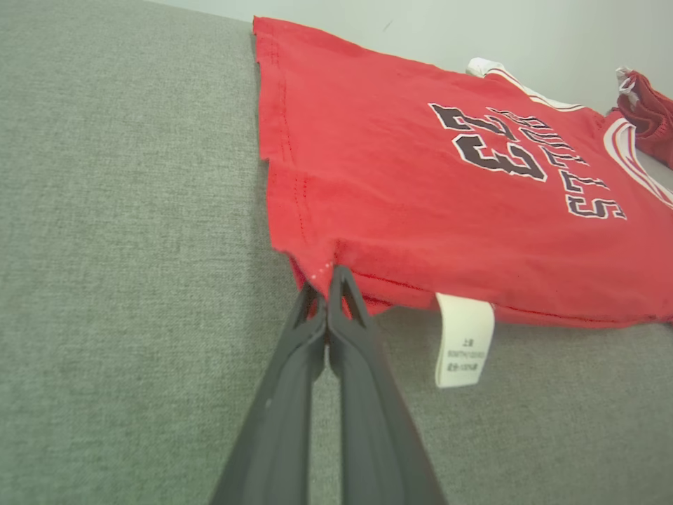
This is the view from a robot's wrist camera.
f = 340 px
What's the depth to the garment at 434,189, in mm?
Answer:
231mm.
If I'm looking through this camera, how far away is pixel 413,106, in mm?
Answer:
300mm.
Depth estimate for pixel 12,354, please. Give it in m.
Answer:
0.106m.
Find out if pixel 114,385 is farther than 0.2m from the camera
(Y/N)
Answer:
N.
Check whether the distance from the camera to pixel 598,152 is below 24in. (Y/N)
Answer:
Y.
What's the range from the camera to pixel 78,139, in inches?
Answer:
6.5in.
